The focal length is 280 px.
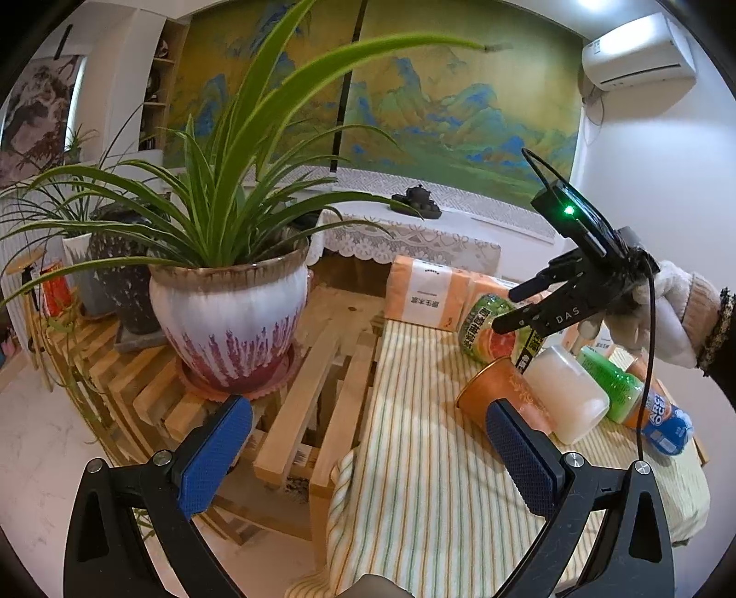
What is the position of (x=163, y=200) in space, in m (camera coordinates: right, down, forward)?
(-0.175, -0.096, 0.180)

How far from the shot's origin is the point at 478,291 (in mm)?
373

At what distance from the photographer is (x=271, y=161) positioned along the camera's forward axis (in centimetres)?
156.3

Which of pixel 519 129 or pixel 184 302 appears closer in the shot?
pixel 184 302

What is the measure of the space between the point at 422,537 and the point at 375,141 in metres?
1.770

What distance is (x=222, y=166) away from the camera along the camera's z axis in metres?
0.118

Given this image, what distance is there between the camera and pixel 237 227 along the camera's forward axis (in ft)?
0.721

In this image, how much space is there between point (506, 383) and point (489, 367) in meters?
0.022

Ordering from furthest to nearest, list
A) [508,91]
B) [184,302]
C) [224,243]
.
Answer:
1. [508,91]
2. [224,243]
3. [184,302]

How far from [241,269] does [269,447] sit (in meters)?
0.160

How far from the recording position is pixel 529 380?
27.0 cm

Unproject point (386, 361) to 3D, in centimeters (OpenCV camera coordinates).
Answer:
(1.9, 5.6, 32.8)

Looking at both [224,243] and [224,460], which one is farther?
[224,243]

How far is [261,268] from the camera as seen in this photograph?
0.638ft

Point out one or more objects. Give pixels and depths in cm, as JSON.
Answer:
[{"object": "striped cloth", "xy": [428, 483], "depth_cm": 19.5}, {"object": "white plastic bottle", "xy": [568, 391], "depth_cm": 22.7}, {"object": "orange paper cup", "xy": [499, 391], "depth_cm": 22.0}, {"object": "potted spider plant", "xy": [230, 322], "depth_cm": 19.4}]

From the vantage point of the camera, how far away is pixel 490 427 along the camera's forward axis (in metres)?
0.106

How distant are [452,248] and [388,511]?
0.983 metres

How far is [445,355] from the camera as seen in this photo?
0.354 m
